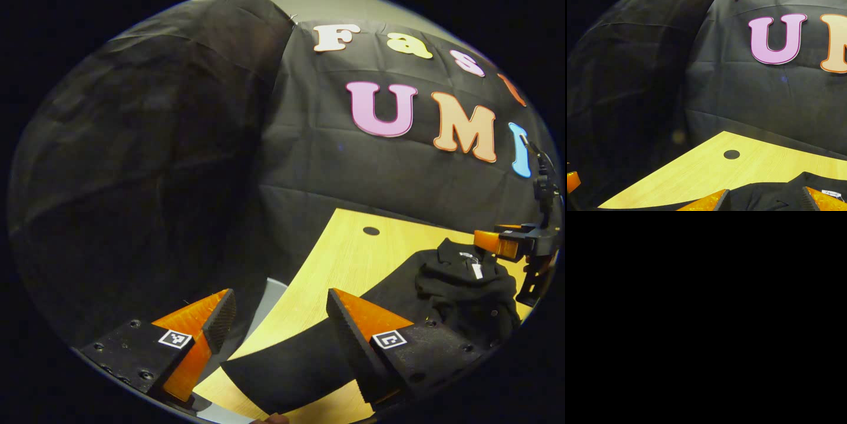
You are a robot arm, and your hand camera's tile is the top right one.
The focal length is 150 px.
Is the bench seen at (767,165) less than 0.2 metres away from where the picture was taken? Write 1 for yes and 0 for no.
0
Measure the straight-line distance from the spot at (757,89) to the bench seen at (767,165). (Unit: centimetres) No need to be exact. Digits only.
43
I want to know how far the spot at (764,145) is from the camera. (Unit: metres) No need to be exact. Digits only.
0.52
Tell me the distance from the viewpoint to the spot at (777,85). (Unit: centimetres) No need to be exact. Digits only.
62
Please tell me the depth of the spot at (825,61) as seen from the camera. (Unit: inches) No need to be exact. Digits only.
18
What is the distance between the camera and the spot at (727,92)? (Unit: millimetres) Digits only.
835
